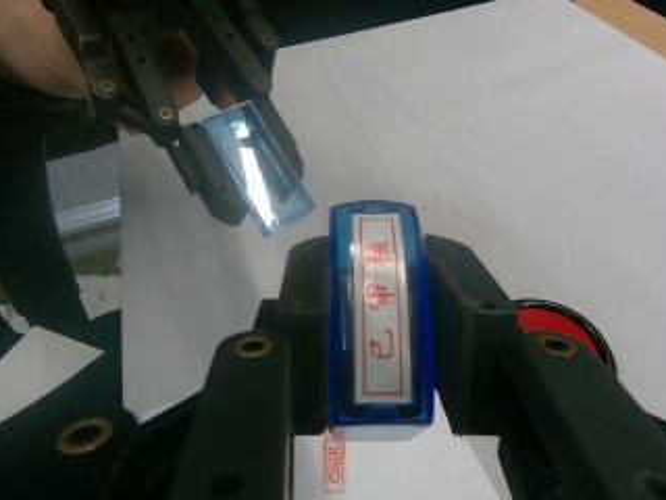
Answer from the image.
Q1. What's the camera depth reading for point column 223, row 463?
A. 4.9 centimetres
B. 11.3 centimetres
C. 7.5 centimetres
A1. A. 4.9 centimetres

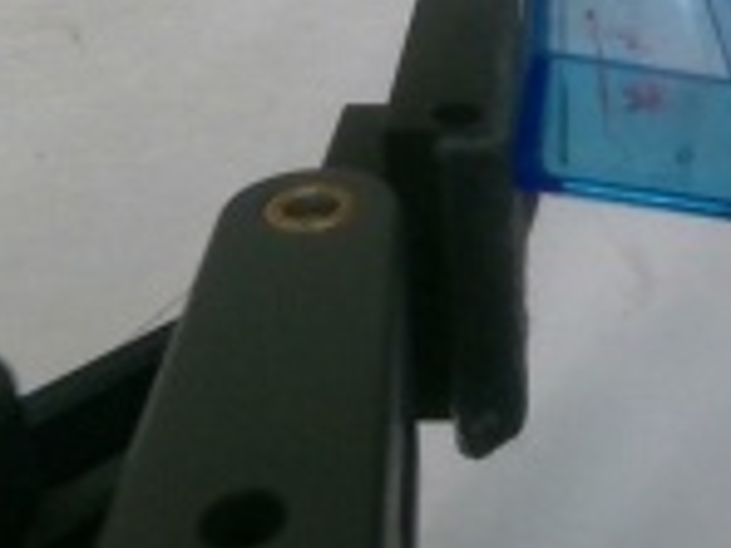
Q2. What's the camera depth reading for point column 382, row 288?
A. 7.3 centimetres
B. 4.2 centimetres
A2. A. 7.3 centimetres

